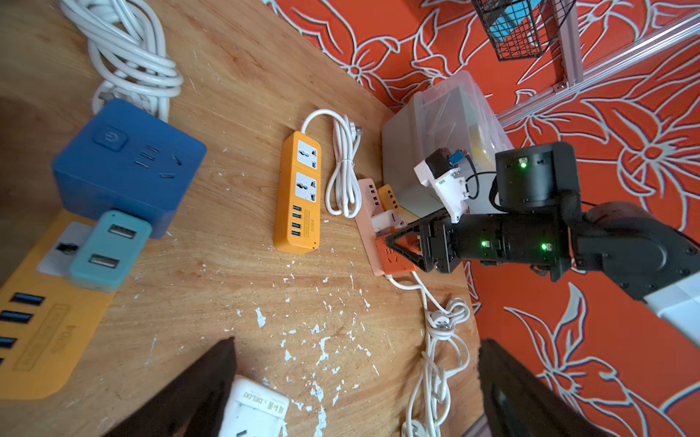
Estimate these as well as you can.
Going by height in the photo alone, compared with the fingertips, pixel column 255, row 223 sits higher.
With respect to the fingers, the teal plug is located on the left.
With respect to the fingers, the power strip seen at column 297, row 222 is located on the left.
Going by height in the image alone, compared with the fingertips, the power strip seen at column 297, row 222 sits higher.
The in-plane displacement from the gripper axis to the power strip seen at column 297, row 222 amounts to 2.7 inches to the left and 2.4 inches down.
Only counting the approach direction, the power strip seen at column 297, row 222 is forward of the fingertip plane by 8.1 inches.
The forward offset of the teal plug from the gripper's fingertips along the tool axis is 2.2 inches.
